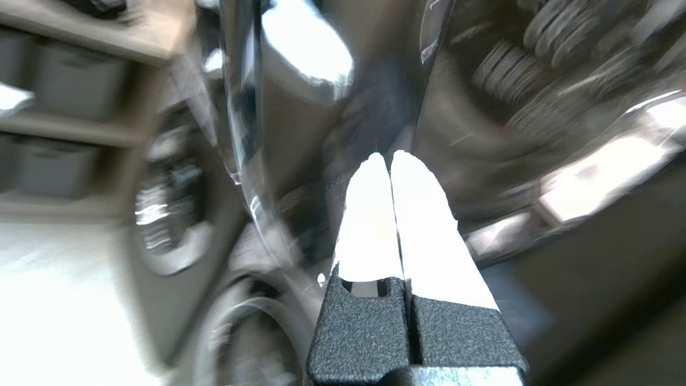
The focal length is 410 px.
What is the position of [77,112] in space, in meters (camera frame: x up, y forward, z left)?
(0.301, 1.570, 0.994)

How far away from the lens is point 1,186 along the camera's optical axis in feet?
5.358

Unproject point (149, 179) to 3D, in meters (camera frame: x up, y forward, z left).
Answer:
(0.054, 1.576, 0.728)

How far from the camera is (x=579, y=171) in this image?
0.503 metres

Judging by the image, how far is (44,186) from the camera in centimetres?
169.6

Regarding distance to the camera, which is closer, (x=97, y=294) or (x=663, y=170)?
(x=663, y=170)

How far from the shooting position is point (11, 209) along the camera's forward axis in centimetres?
168.7

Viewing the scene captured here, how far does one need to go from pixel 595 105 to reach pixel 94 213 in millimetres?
1949

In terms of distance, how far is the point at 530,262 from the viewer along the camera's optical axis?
0.535m

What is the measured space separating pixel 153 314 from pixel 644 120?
1513mm

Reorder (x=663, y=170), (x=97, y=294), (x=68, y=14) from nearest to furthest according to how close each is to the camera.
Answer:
(x=663, y=170) < (x=68, y=14) < (x=97, y=294)

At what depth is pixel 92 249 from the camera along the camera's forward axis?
1.734 m

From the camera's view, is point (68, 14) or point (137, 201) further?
point (137, 201)

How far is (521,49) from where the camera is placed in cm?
56.1

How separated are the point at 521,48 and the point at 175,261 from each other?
1.177 meters

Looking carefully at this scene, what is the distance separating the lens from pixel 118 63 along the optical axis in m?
1.522

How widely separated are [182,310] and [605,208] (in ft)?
4.060

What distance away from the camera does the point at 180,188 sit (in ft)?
4.523

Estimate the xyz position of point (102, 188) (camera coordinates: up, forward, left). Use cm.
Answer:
(2.0, 182.4, 104.3)

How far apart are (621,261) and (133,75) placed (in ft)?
5.428

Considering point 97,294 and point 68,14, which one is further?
point 97,294

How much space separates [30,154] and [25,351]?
0.722 metres

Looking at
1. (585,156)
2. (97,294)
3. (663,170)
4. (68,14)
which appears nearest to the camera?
(663,170)
